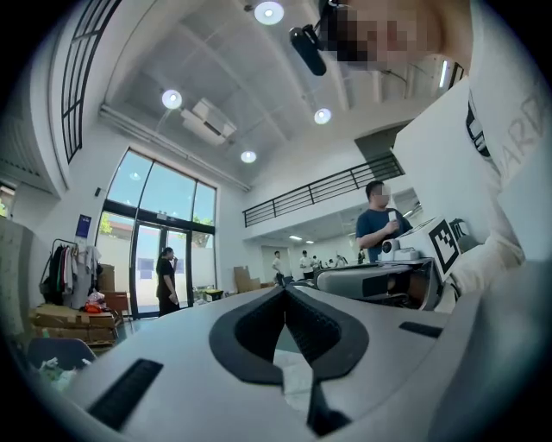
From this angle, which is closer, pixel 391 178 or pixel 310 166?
pixel 391 178

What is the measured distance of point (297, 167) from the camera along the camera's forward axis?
506.8 cm

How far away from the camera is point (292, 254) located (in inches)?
328.96

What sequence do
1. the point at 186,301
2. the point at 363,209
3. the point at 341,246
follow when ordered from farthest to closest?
the point at 341,246 > the point at 363,209 > the point at 186,301

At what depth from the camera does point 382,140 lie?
12.451 ft

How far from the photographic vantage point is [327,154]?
180.92 inches

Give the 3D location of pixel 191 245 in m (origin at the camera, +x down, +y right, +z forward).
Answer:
(0.800, -2.803, 3.650)

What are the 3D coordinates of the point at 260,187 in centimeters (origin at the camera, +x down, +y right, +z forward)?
(-147.6, -90.7, 574.0)

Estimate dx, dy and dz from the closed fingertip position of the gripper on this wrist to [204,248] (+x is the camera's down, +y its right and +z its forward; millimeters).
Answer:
(888, -2559, 3906)

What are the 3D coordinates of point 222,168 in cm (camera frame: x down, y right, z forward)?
(-216.7, -243.1, 499.2)

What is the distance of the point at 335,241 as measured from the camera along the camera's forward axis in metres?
7.69

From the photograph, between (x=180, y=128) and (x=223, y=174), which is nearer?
(x=180, y=128)

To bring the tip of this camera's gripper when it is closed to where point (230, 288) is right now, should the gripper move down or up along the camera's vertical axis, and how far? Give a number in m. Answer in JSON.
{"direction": "down", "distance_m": 2.313}

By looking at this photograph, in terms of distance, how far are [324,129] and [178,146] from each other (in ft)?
18.64

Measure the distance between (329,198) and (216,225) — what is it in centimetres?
409.3

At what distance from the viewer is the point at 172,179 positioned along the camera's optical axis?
3521 mm

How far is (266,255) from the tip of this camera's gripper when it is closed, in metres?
6.57

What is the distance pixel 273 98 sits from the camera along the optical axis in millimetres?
3636

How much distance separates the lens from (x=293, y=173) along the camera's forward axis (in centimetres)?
505.8

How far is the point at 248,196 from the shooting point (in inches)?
233.54

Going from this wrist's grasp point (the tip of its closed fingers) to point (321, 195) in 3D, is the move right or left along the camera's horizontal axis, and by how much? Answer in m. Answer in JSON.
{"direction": "right", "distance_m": 1.409}

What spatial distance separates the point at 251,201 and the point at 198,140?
3.35 meters

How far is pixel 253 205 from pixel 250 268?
8.948ft

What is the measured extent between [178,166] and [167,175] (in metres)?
0.49

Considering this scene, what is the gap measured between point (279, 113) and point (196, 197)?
14.633ft

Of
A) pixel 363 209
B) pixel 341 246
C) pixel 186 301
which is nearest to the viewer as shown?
pixel 186 301
